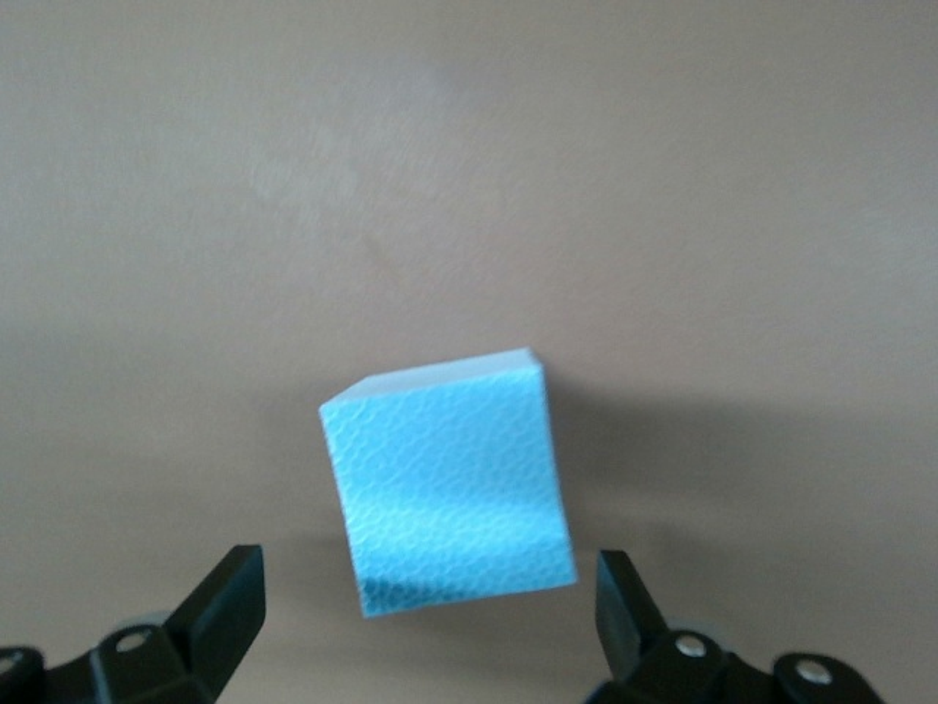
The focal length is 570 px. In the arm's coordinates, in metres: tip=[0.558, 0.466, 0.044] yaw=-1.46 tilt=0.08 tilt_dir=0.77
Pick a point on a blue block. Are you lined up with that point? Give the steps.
Blue block: at (447, 484)
Spot straight below the gripper: (435, 560)
Offset right in the picture ≈ 0.005 m
Offset up in the picture ≈ 0.027 m
Picture right, in the arm's axes = (cos(yaw), sin(yaw)) = (cos(-1.46), sin(-1.46)) = (0.111, -0.994)
Picture up, in the arm's axes = (-sin(yaw), cos(yaw)) = (0.994, 0.111)
Move = offset right * picture right + offset up * picture up = 0.005 * (0.111, -0.994) + 0.027 * (0.994, 0.111) = (0.027, -0.002) m
Target = tip + move = (0.558, 0.466) + (0.027, -0.002) = (0.585, 0.464) m
Length of the move = sqrt(0.027^2 + (-0.002)^2) = 0.027 m
Lined up (within 0.02 m)? 0.027 >= 0.02, so no
